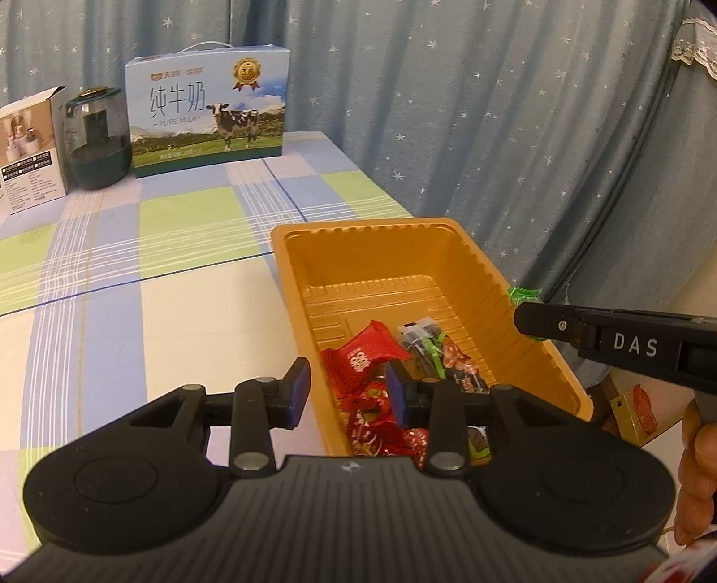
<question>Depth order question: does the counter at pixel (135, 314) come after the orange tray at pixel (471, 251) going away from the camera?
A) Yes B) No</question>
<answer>B)</answer>
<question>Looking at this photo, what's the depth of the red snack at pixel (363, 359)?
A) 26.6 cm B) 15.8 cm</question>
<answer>A)</answer>
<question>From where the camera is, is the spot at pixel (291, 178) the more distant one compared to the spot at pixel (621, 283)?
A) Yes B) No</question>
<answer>B)</answer>
